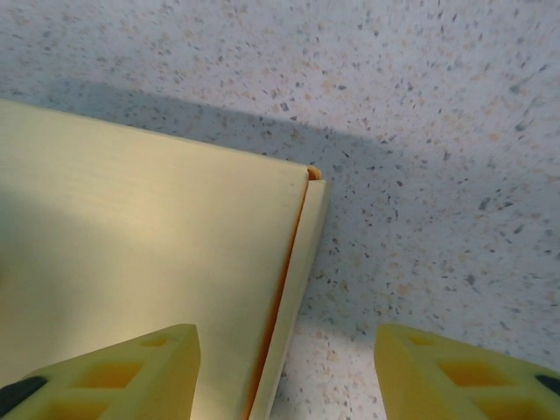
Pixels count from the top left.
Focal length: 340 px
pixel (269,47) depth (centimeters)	17
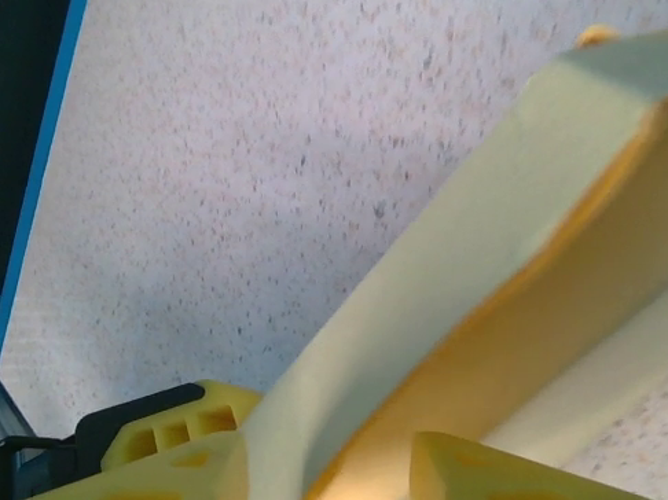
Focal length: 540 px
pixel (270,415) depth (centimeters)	12
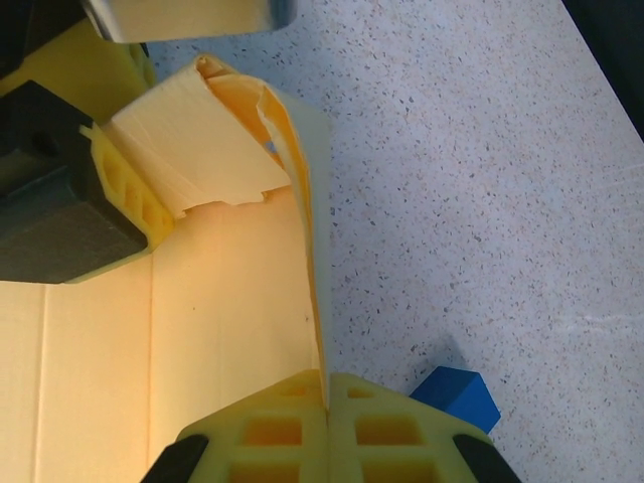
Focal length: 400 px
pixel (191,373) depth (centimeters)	16
